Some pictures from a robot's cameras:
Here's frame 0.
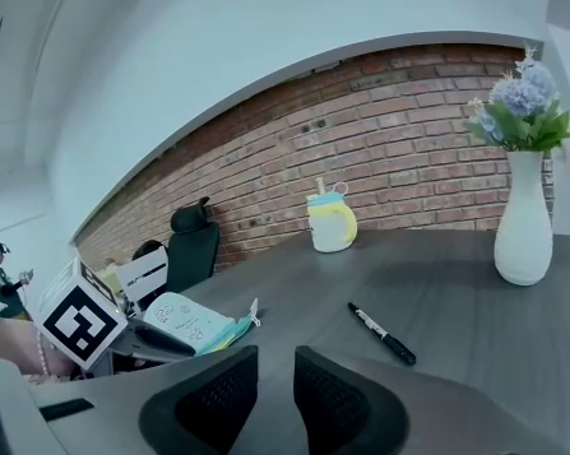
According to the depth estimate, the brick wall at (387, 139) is 28.3 inches from the camera.
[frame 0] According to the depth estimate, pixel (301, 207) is 36.0 inches from the camera.
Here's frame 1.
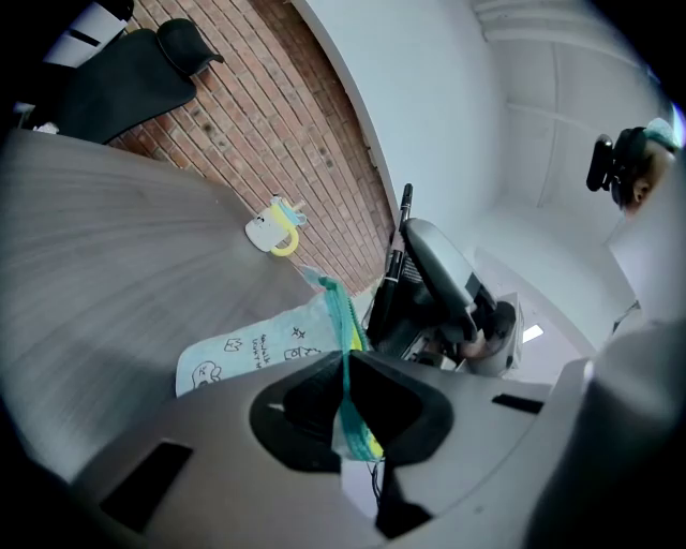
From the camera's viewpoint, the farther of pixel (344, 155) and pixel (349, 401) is pixel (344, 155).
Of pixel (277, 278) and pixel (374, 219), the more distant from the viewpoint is pixel (374, 219).
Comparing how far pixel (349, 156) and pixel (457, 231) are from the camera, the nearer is pixel (349, 156).
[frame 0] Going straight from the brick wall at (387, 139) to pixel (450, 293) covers 27.0 inches.
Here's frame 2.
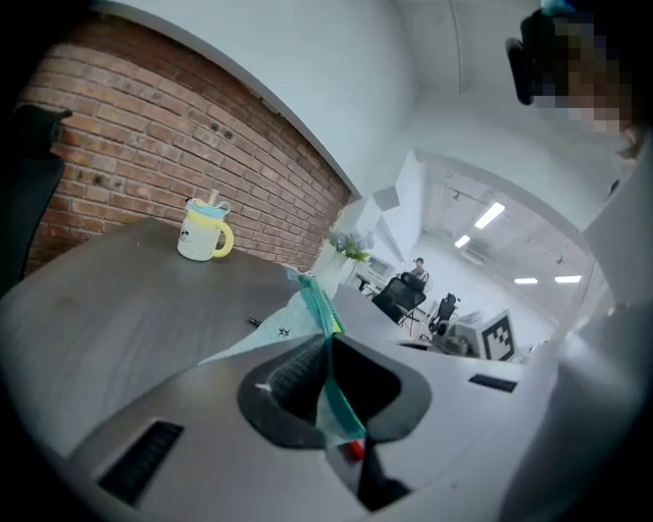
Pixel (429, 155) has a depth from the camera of 45.9 inches.
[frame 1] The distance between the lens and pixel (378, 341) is 5.3 inches.
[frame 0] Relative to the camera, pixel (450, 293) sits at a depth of 9.5 inches.
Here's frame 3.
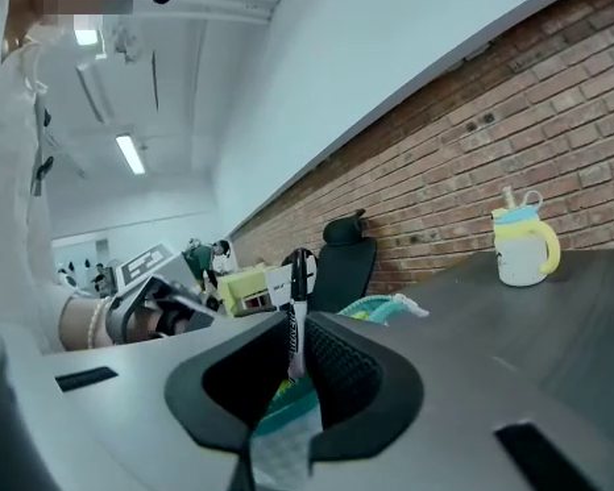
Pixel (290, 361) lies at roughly 4.3 inches from the camera.
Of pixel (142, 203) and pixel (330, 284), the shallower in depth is pixel (330, 284).
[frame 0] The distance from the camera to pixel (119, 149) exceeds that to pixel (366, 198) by 11.9 inches.
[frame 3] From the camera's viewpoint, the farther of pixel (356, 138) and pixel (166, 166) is pixel (166, 166).
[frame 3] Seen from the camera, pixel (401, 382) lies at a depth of 2.1 inches.
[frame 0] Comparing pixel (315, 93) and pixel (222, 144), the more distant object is pixel (222, 144).
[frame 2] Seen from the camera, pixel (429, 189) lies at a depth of 117.2 inches.
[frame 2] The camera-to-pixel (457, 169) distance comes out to 42.7 inches.
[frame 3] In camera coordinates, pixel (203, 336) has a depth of 3.1 inches.
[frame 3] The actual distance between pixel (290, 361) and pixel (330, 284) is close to 38.1 inches.
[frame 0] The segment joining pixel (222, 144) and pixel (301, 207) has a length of 21.3 inches.
